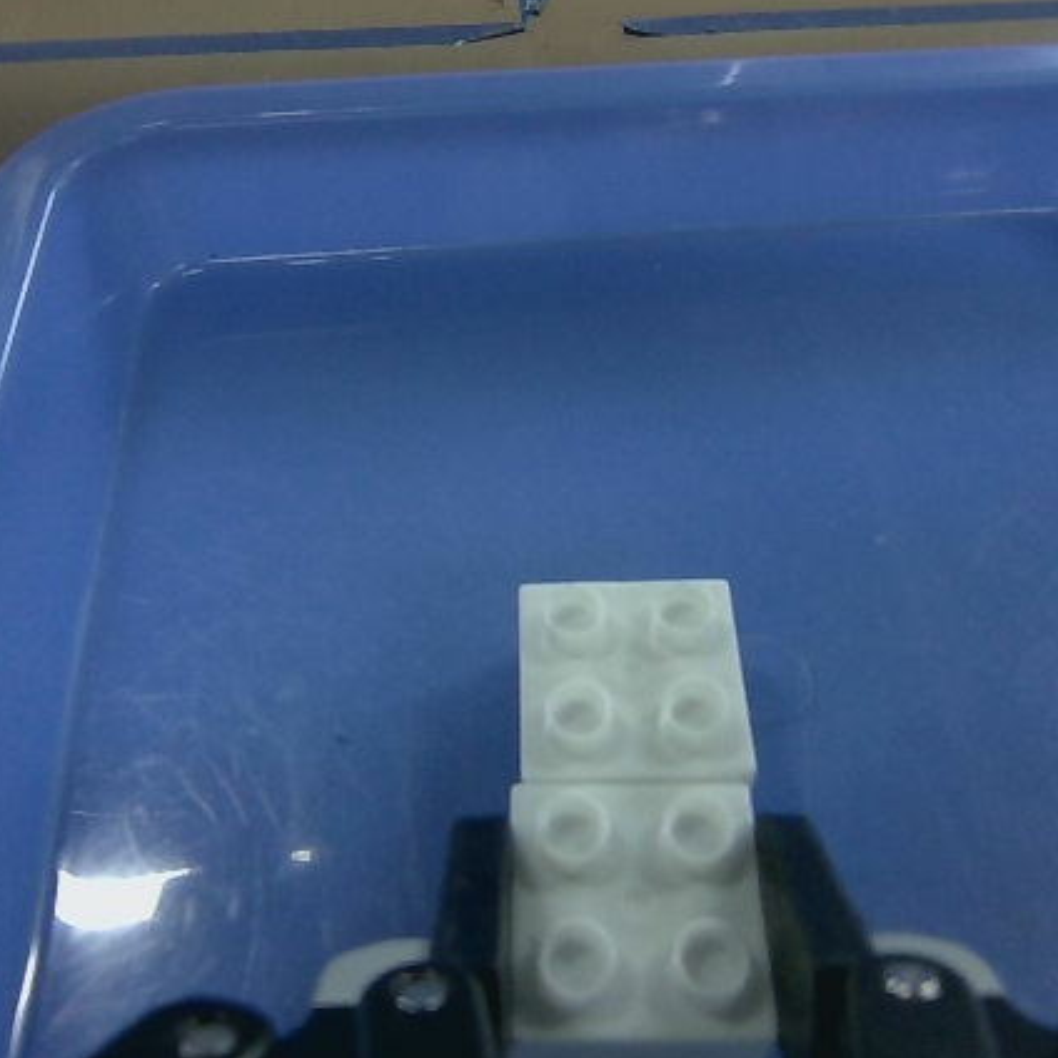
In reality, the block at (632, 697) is 3 cm wide.
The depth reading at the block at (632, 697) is 16 cm.
